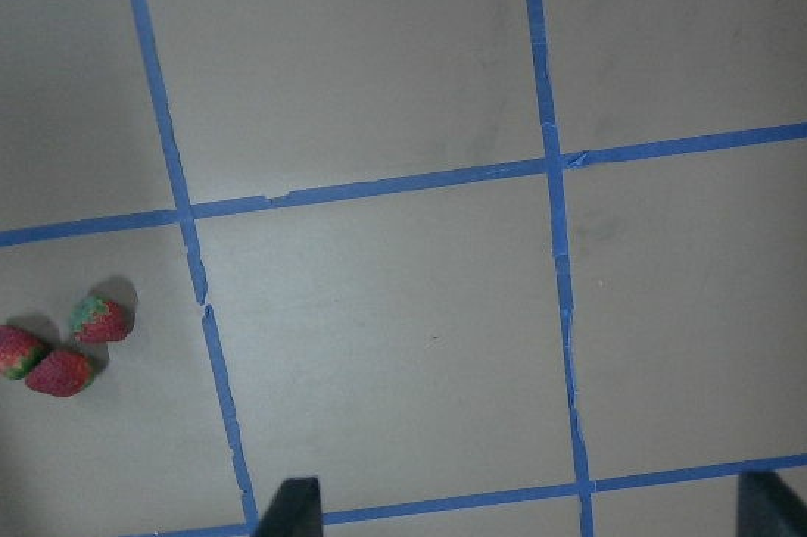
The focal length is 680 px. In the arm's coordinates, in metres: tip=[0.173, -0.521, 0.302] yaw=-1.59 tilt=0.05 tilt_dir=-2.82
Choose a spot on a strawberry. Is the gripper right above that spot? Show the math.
Strawberry: pixel (21, 349)
Spot straight below the gripper: (487, 262)
Gap right in the image ≈ -0.308 m
Gap up in the image ≈ -0.047 m
Image right, in the arm's axes = (cos(yaw), sin(yaw)) = (cos(-1.59), sin(-1.59)) = (-0.019, -1.000)
Image up, in the arm's axes = (-sin(yaw), cos(yaw)) = (1.000, -0.019)
Move = gap right × image right + gap up × image up = -0.308 × (-0.019, -1.000) + (-0.047) × (1.000, -0.019) = (-0.041, 0.309) m
New position = tip + move = (0.173, -0.521) + (-0.041, 0.309) = (0.132, -0.212) m
Distance to move = √((-0.041)² + 0.309²) = 0.312 m
Lined up (within 0.02 m)? 0.312 ≥ 0.02, so no
